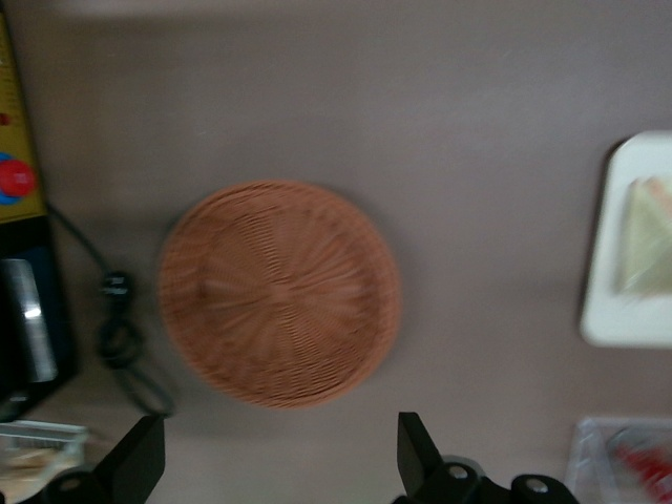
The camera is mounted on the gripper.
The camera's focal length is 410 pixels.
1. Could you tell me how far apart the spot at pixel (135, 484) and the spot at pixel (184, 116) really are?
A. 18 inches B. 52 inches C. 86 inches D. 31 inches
A.
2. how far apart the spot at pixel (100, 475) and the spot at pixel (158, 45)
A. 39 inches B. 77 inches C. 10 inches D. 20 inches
D.
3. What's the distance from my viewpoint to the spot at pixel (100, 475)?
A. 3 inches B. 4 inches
B.
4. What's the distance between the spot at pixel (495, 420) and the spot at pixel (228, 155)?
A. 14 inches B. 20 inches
B.
